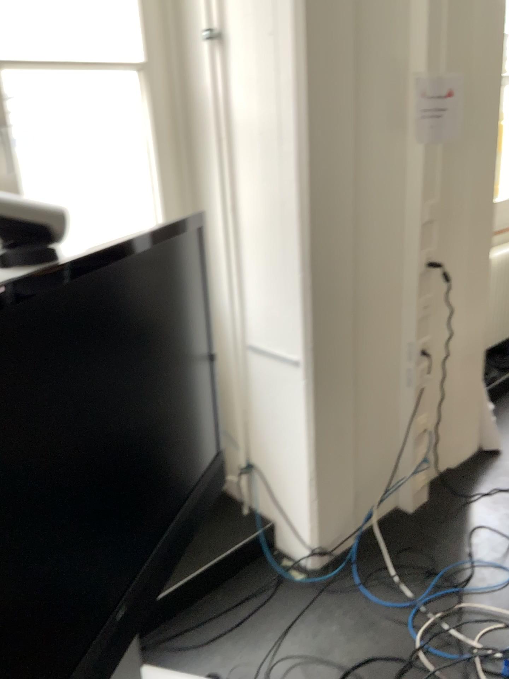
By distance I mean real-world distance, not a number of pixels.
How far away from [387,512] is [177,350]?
146cm

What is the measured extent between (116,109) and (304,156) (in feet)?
2.75

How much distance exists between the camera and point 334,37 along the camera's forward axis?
1.68 metres

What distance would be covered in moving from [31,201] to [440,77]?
5.32 feet

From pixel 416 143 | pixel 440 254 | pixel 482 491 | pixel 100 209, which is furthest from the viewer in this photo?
pixel 482 491

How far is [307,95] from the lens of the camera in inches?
64.4

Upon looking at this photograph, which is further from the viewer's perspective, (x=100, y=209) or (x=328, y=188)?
(x=100, y=209)

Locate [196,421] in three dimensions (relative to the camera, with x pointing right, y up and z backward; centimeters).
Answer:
(-16, -25, -159)

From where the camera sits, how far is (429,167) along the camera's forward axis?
207 centimetres

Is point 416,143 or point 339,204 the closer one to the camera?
point 339,204

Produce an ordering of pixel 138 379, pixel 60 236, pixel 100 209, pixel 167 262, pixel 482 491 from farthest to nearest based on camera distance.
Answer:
pixel 482 491 > pixel 100 209 > pixel 167 262 > pixel 138 379 > pixel 60 236

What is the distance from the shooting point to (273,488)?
2.22 m

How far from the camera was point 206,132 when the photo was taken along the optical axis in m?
1.93

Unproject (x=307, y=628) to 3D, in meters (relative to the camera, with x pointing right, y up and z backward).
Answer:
(0.18, -1.00, -1.93)

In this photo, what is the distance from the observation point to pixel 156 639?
1.91m

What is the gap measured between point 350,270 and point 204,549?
1.14m

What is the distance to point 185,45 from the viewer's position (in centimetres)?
191

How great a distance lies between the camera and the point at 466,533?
2.32 meters

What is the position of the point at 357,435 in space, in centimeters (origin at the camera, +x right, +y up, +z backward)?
(41, -40, -225)

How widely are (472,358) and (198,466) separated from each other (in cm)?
159

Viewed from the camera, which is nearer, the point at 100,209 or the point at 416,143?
the point at 416,143

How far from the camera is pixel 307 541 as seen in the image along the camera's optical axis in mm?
2166

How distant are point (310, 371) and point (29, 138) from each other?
3.70ft
